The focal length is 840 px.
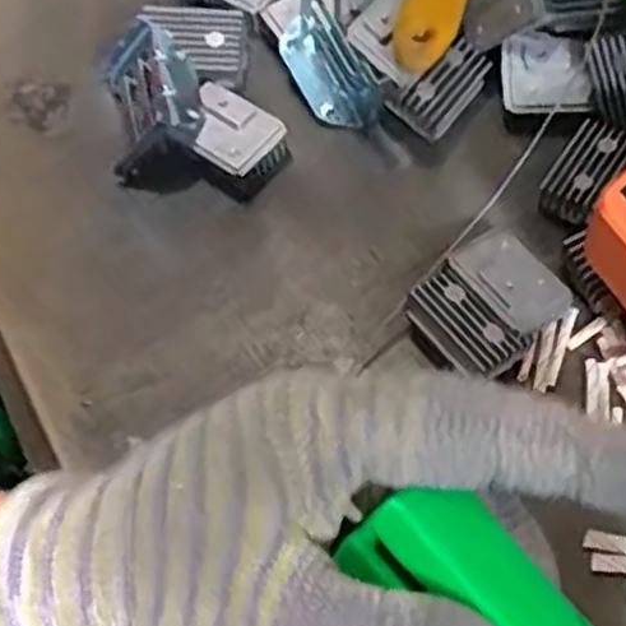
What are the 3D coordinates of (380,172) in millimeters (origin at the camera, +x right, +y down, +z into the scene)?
(31, -59, 385)

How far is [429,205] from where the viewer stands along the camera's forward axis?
372mm

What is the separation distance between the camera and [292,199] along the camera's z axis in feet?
1.260

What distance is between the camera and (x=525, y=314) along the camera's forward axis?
32.3 cm

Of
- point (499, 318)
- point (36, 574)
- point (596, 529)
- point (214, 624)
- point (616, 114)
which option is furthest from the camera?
point (616, 114)

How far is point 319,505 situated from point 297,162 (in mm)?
234

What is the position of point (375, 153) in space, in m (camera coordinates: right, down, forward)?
(0.029, -0.068, 0.391)

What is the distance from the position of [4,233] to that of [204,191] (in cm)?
8.3

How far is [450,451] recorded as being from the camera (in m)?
0.178

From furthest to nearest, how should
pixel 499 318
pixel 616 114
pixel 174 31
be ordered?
pixel 174 31, pixel 616 114, pixel 499 318

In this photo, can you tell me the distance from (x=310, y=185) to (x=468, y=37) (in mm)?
97

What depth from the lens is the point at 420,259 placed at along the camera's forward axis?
37.0 cm

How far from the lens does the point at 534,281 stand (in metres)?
0.334

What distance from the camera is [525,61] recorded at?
0.387 m

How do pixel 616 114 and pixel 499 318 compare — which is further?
pixel 616 114

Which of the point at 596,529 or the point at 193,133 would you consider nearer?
the point at 596,529

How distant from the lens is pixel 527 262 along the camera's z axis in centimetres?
33.9

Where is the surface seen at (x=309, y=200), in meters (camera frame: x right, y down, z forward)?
(0.000, -0.047, 0.385)

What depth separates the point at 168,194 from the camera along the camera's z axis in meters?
0.387

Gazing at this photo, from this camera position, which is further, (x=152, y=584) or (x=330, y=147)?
(x=330, y=147)

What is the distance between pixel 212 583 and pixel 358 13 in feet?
0.930

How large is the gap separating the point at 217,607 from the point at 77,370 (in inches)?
8.01

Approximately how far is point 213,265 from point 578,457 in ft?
0.726
